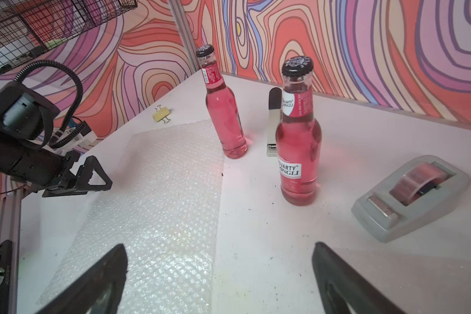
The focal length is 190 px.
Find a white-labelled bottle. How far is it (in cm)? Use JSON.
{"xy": [299, 151], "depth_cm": 22.9}
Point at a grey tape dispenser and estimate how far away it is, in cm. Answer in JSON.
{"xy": [412, 199], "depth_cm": 24.1}
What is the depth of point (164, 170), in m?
0.450
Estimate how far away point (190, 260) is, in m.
0.298
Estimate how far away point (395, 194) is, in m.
0.250
